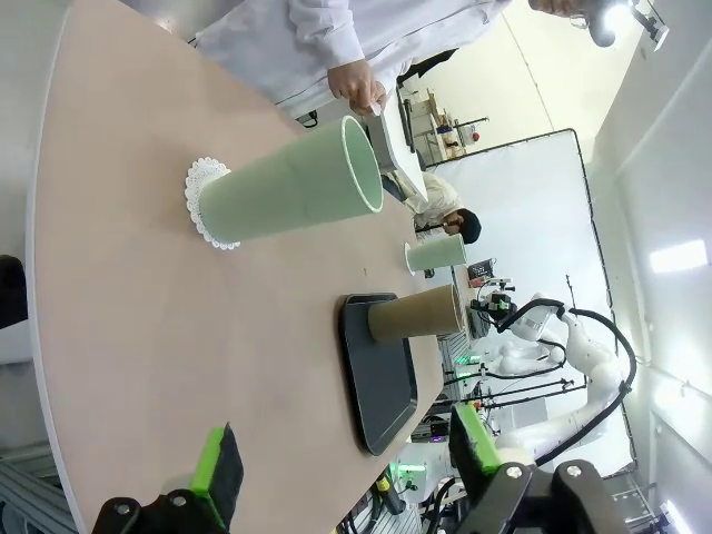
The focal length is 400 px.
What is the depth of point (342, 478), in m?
0.50
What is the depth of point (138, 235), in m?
0.29
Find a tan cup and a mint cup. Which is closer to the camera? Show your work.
Tan cup: at (431, 312), depth ≈ 65.8 cm
Mint cup: at (323, 178), depth ≈ 30.7 cm
Comparison: 30.7 < 65.8
Closer to the camera: mint cup
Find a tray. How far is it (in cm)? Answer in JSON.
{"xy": [379, 369], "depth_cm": 70.9}
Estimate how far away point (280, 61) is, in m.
0.72
